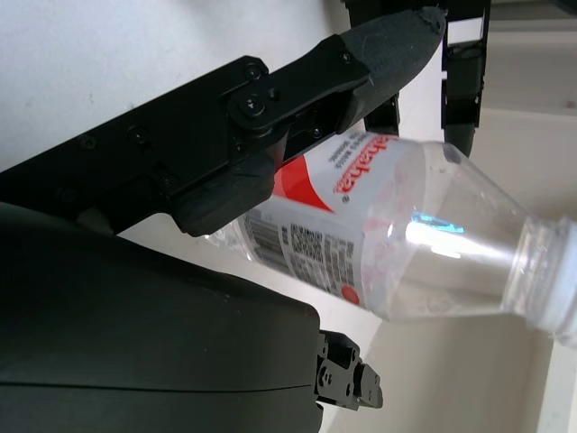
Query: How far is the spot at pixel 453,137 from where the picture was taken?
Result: 212 mm.
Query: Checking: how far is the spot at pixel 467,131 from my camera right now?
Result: 206 mm.
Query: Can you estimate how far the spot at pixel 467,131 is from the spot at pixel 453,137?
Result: 8 mm.
